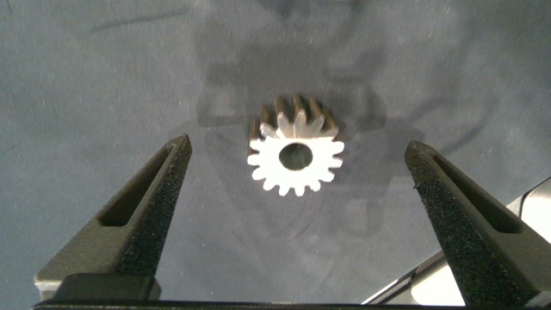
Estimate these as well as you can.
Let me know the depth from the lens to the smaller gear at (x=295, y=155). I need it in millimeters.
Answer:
127 millimeters
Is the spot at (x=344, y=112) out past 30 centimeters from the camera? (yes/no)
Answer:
No
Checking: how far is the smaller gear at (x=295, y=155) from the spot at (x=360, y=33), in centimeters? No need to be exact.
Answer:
6 centimeters
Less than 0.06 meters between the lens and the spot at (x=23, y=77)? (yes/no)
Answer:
No
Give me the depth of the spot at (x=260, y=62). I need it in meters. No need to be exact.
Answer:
0.13 meters
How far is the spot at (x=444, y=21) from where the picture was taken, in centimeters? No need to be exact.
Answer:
12 centimeters
